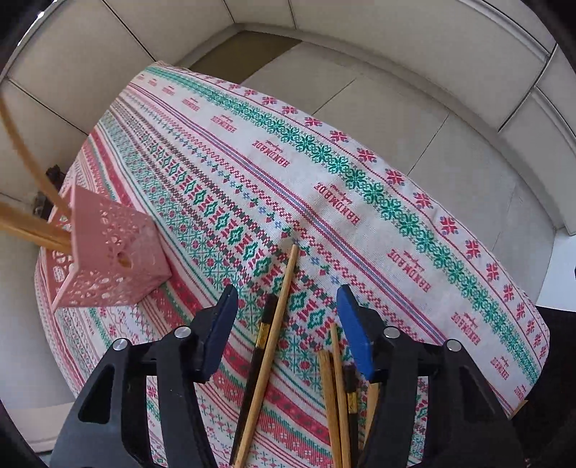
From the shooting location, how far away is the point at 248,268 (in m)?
0.158

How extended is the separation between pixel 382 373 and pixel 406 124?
0.612m

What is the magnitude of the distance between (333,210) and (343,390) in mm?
130

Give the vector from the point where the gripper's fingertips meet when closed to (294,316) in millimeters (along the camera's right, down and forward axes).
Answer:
(5, 21, 15)

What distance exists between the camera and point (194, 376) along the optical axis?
6.1 centimetres

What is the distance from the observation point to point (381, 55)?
449mm

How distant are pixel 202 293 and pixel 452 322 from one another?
7.60 inches

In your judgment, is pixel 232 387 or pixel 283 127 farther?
pixel 283 127

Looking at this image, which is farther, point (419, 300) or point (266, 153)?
point (266, 153)

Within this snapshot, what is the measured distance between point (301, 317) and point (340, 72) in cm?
71.8

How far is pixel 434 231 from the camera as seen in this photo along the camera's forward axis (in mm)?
135

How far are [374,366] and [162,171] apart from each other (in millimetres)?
242

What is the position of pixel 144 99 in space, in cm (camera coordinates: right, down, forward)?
(-22.2, -21.2, 24.2)

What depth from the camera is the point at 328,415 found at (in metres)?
0.121

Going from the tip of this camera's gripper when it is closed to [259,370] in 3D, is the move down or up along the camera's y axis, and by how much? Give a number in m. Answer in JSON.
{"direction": "down", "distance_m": 0.064}

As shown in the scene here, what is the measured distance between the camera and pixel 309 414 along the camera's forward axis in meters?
0.127

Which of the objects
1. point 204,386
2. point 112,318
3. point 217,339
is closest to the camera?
point 217,339

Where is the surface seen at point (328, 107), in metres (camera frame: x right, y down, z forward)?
(0.112, -0.353, 0.530)

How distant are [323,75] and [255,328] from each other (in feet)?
2.335

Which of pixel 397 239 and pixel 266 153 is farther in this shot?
pixel 266 153

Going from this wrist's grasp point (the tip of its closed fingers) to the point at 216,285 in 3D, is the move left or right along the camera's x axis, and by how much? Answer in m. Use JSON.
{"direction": "left", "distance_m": 0.055}

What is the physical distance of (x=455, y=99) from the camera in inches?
15.25

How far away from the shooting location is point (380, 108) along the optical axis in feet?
1.642

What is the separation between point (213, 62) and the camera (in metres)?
0.686

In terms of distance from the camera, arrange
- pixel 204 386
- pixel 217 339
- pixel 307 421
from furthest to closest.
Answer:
pixel 204 386 > pixel 307 421 > pixel 217 339

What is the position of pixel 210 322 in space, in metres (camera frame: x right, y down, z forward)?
(-0.032, 0.036, 0.083)

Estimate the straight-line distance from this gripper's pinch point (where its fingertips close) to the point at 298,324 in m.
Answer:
0.030
